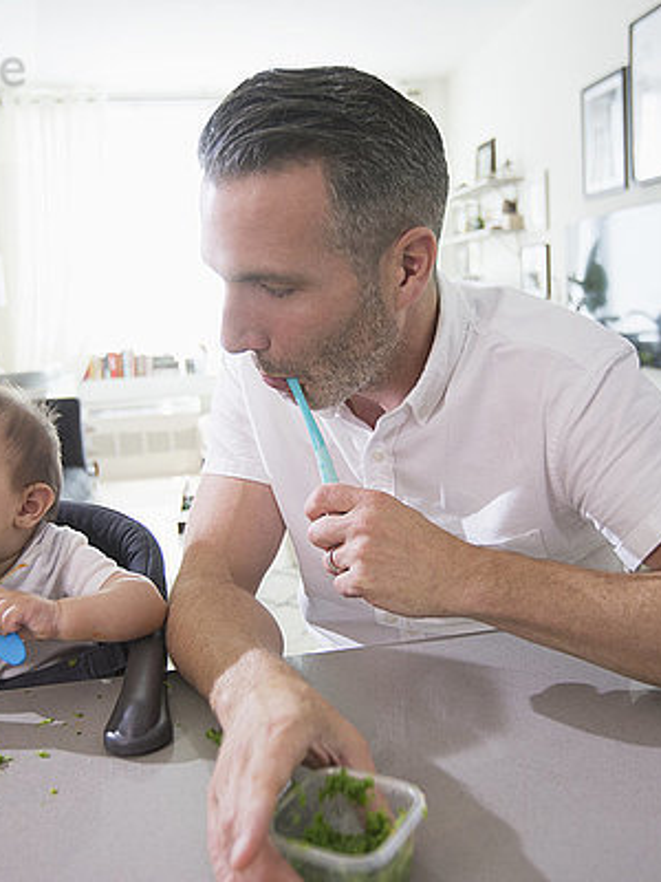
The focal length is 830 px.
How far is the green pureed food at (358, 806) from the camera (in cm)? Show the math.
Endpoints: (314, 797), (397, 822)
Actual size: about 5.8 cm
Size in the image = sqrt((397 - 314)^2 + (822 - 797)^2) = 87 px
Depth = focal length * actual size / size in the image = 830 * 5.8 / 87 = 55.3 cm
